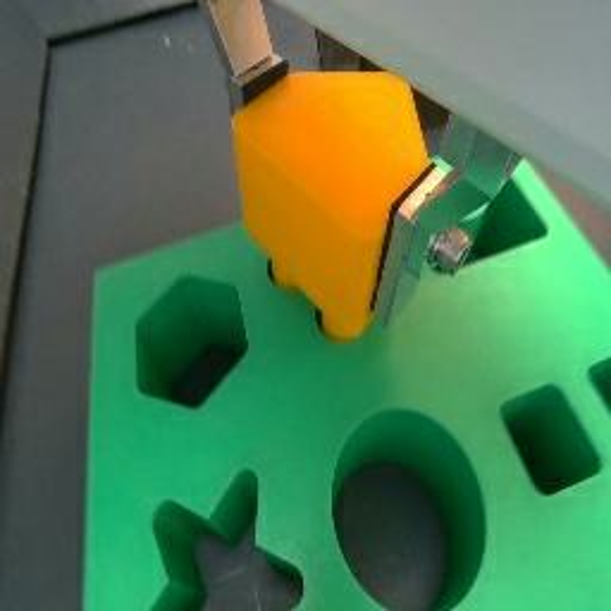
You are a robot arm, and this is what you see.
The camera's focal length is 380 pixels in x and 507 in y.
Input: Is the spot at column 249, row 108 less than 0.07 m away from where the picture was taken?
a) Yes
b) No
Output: b
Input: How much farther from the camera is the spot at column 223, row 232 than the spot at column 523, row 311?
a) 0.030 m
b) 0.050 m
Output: a
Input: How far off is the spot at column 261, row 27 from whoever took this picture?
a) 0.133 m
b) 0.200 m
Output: a
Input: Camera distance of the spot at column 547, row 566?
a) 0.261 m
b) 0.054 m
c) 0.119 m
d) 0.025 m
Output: c
